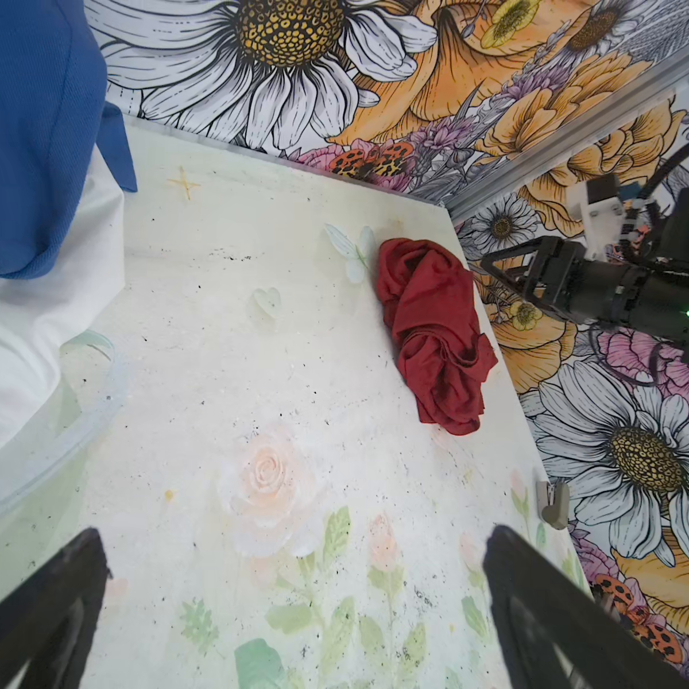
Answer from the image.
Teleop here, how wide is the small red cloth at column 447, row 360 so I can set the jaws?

Approx. 11.2 cm.

